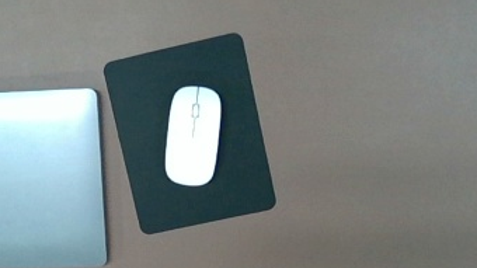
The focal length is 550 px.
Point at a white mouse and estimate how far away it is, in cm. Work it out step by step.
Position in the image: (194, 119)
Endpoints: (188, 186), (198, 86)
Size in the image = sqrt((198 - 188)^2 + (186 - 86)^2) = 100 px
True size: about 11.3 cm
Depth = focal length * true size / size in the image = 550 * 11.3 / 100 = 62.1 cm
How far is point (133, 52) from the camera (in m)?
0.628
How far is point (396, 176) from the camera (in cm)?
63.1
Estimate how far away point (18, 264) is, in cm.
65.8
